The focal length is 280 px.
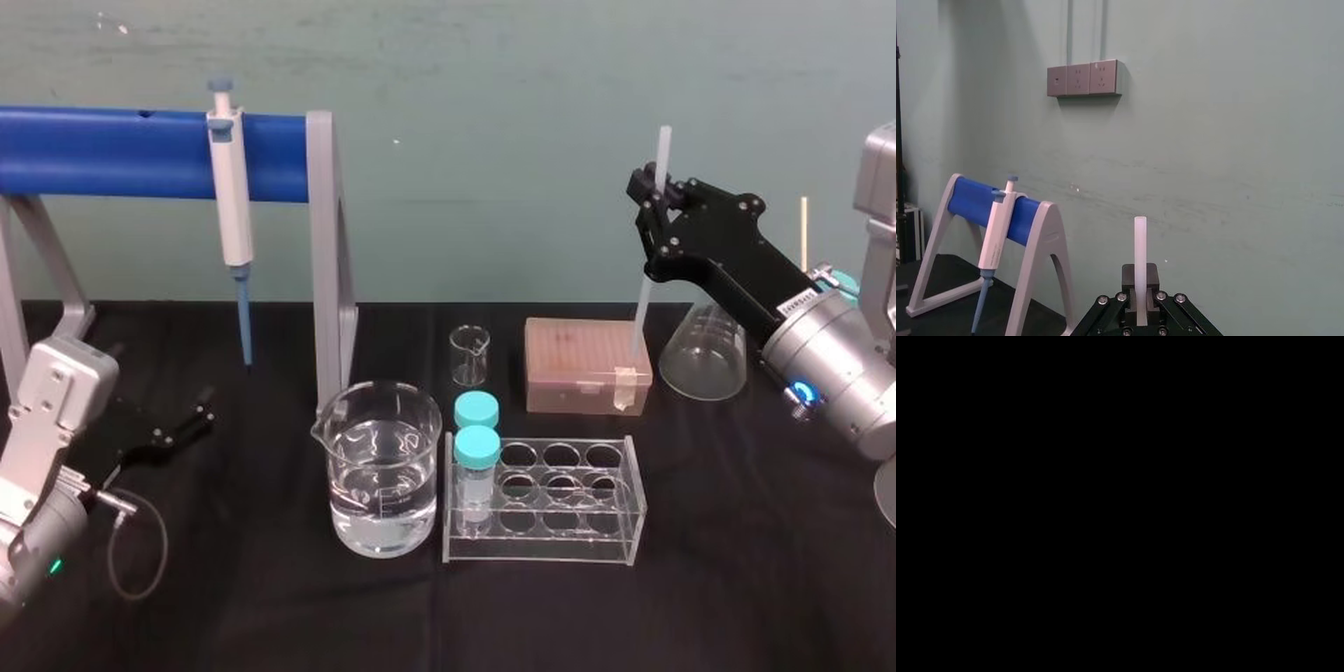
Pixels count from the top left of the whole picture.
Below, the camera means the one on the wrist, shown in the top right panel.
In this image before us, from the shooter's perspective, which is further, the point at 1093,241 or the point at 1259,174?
the point at 1093,241

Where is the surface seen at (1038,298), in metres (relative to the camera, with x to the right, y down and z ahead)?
(-0.312, 0.463, 1.006)

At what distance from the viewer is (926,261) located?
1.742ft

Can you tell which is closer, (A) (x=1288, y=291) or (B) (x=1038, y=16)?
(A) (x=1288, y=291)

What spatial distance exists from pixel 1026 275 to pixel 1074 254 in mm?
519

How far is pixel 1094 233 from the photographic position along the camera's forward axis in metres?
0.84

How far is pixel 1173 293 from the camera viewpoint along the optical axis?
71.4 centimetres

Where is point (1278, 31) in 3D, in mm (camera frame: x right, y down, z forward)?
(313, -283, 546)

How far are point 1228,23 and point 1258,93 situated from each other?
0.17 metres

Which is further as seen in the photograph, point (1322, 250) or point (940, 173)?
point (940, 173)

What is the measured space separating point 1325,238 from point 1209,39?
0.48m

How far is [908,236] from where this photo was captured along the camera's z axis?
136.1 cm

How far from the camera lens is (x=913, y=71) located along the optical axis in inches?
55.98

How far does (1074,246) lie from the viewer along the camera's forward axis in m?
0.89

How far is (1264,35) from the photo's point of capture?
1.840 feet

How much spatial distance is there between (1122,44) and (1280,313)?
74.6 centimetres

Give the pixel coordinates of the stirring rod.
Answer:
(1140, 252)

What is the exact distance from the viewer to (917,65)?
1398 millimetres
